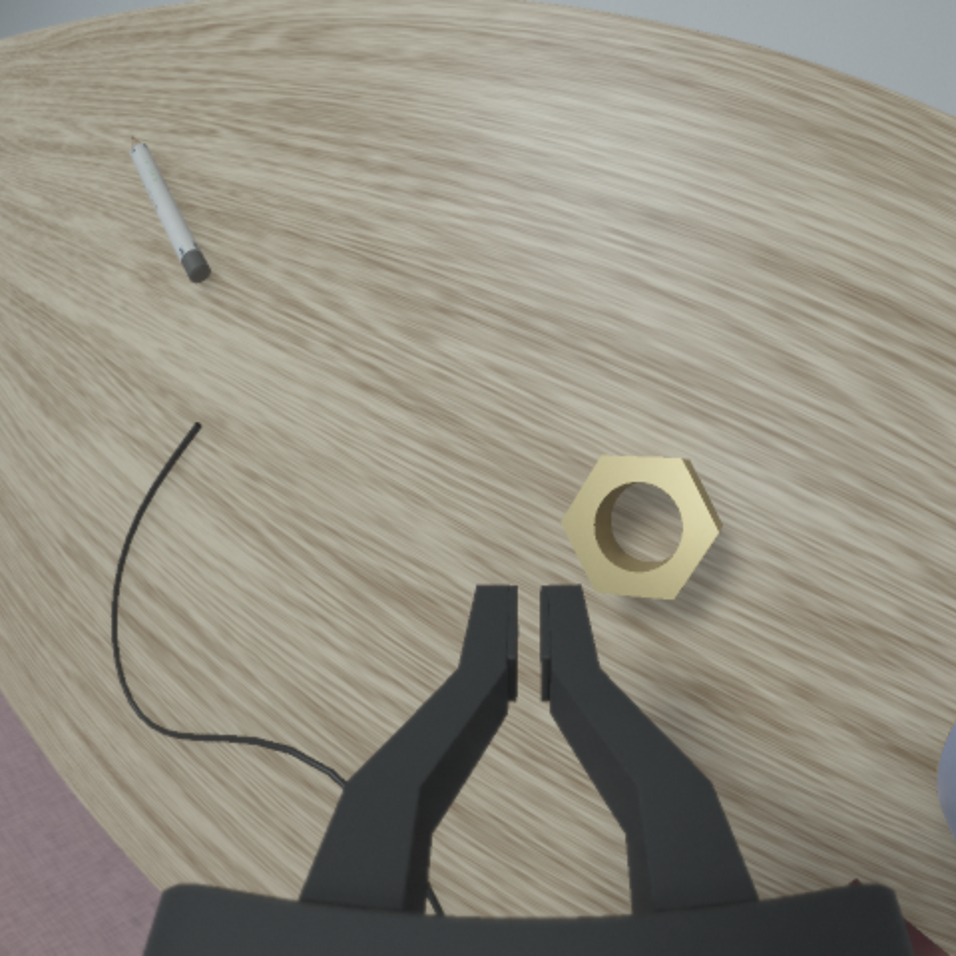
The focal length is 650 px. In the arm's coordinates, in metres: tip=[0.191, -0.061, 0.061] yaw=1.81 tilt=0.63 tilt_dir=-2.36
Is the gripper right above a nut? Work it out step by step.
Nut: pixel (600, 536)
Going straight down, the gripper lands at: (602, 565)
Error right in the image ≈ 0.003 m
Error up in the image ≈ 0.011 m
Image right, in the arm's axes = (cos(yaw), sin(yaw)) = (cos(1.81), sin(1.81)) = (-0.237, 0.972)
Image up, in the arm's axes = (-sin(yaw), cos(yaw)) = (-0.972, -0.237)
Move = error right × image right + error up × image up = 0.003 × (-0.237, 0.972) + 0.011 × (-0.972, -0.237) = (-0.011, 0.000) m
Target = tip + move = (0.191, -0.061) + (-0.011, 0.000) = (0.180, -0.061) m
Distance to move = √((-0.011)² + 0.000²) = 0.011 m
Lined up (within 0.02 m)? 0.011 < 0.02, so yes
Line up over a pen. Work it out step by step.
Pen: pixel (170, 214)
Going straight down, the gripper lands at: (602, 565)
Error right in the image ≈ -0.203 m
Error up in the image ≈ 0.154 m
Image right, in the arm's axes = (cos(yaw), sin(yaw)) = (cos(1.81), sin(1.81)) = (-0.237, 0.972)
Image up, in the arm's axes = (-sin(yaw), cos(yaw)) = (-0.972, -0.237)
Move = error right × image right + error up × image up = -0.203 × (-0.237, 0.972) + 0.154 × (-0.972, -0.237) = (-0.102, -0.234) m
Target = tip + move = (0.191, -0.061) + (-0.102, -0.234) = (0.089, -0.295) m
Distance to move = √((-0.102)² + (-0.234)²) = 0.255 m
Lined up already (within 0.02 m)? 0.255 ≥ 0.02, so no
